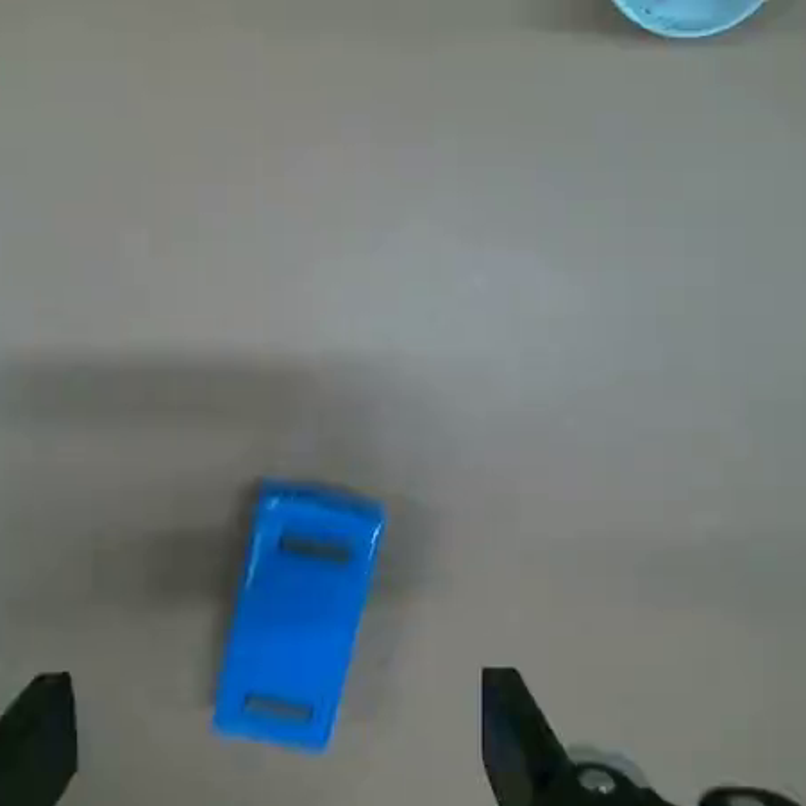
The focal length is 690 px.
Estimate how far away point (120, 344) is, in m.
0.307
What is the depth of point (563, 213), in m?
0.298
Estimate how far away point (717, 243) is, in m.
0.299
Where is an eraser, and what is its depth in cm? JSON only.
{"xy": [299, 612], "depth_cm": 28.9}
